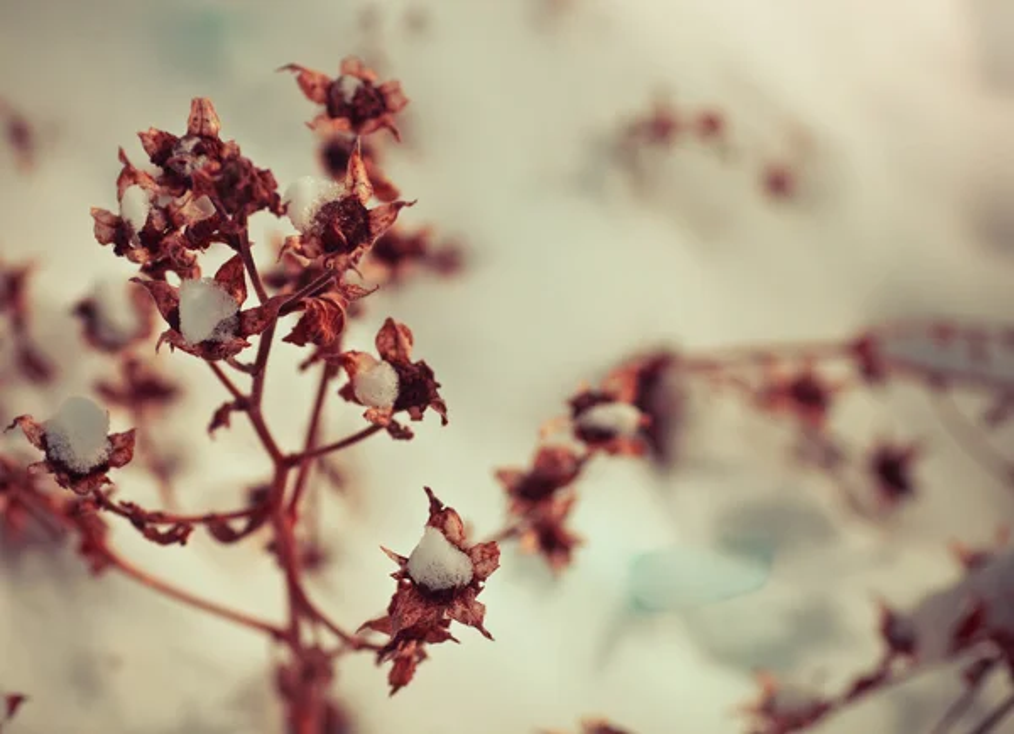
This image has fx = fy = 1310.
Measured across, the thin stem at (191, 597) comes to 0.002 m.
Lengthwise, the twig at (335, 445) comes in at around 0.017 m.
The scene depth at the dried flower at (433, 592) is 0.209 m.
A grasp on the white snow at (78, 435) requires a jaw opening of about 0.010 m.
